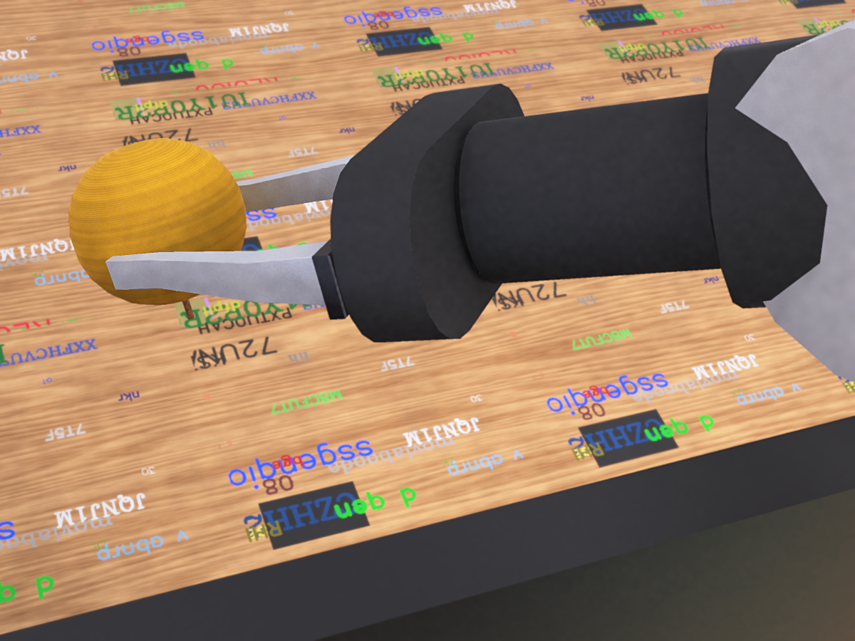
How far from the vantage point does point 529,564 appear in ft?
0.909

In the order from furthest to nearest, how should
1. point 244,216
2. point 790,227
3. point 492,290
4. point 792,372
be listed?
point 792,372
point 244,216
point 492,290
point 790,227

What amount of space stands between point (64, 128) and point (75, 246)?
1.266m

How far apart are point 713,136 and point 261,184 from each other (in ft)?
0.627

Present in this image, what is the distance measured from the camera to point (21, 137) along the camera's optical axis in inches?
62.53

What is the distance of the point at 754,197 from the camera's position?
316mm

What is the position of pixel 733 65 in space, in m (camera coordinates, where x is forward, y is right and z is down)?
(0.330, 0.084, -0.070)

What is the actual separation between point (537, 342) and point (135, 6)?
828mm

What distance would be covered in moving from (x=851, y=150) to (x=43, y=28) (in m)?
1.634

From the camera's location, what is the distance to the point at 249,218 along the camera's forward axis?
1551mm

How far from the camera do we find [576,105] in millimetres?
1804

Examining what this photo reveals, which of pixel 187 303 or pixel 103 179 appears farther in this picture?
pixel 187 303

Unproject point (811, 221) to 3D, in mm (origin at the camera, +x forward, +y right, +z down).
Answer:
(313, 100, -26)

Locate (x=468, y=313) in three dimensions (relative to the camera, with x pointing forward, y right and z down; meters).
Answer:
(0.372, 0.013, -0.002)

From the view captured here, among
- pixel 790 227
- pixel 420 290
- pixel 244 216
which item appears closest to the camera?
pixel 790 227

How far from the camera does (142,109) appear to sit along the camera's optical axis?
1.659m

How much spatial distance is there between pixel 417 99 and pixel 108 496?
0.782m

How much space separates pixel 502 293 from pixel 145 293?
1.126 meters

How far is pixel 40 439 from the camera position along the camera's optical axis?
1289mm

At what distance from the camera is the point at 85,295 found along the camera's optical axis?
1.429 meters

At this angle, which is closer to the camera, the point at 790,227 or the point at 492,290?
the point at 790,227

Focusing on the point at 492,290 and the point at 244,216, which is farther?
the point at 244,216

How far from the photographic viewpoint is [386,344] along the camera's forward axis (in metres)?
1.445
